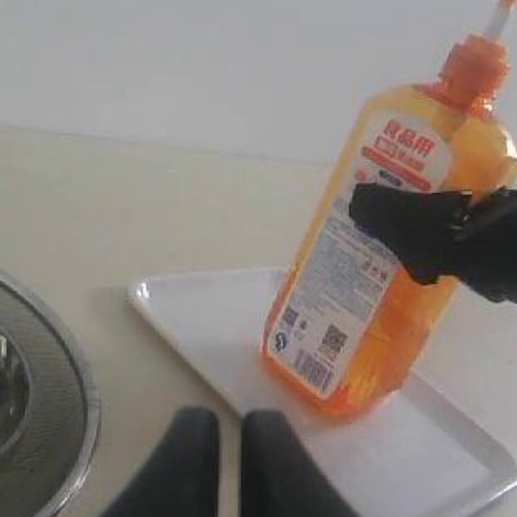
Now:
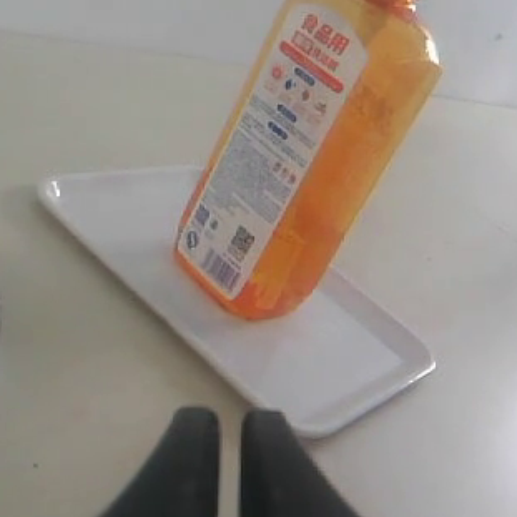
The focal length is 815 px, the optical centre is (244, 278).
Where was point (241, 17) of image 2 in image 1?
[321, 121]
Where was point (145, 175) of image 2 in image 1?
[228, 275]
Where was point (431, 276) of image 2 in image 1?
[514, 381]
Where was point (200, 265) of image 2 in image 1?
[290, 365]
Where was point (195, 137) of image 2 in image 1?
[276, 237]
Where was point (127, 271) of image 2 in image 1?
[211, 372]
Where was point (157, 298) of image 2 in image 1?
[240, 400]
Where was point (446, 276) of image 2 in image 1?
out of view
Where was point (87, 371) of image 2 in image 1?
hidden
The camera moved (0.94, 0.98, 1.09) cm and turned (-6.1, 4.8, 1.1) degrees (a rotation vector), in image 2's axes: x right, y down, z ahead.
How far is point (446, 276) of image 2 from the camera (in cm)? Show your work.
In image 1: out of view, so can't triangulate
Depth ≈ 70.7 cm
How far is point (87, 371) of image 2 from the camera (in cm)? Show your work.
In image 1: hidden, so can't triangulate
Depth ≈ 41.6 cm
